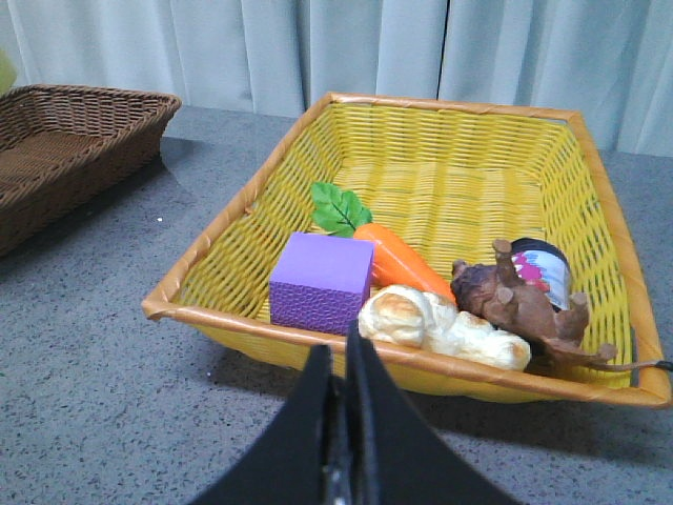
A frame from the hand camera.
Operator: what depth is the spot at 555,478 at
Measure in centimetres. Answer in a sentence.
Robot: The spot at 555,478 lies at roughly 29 cm from the camera.
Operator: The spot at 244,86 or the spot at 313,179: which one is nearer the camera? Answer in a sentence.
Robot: The nearer to the camera, of the spot at 244,86 and the spot at 313,179, is the spot at 313,179.
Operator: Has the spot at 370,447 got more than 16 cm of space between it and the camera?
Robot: no
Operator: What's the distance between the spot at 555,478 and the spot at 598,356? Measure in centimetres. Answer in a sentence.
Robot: A string stretched from the spot at 555,478 to the spot at 598,356 would measure 7 cm.
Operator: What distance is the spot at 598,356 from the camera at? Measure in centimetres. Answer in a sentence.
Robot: Along the camera's viewing axis, the spot at 598,356 is 28 cm out.
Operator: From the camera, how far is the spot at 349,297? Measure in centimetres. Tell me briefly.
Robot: The spot at 349,297 sits 31 cm from the camera.
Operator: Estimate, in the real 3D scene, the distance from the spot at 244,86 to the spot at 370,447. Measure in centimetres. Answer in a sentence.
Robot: A string stretched from the spot at 244,86 to the spot at 370,447 would measure 78 cm.
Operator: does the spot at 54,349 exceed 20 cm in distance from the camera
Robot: yes
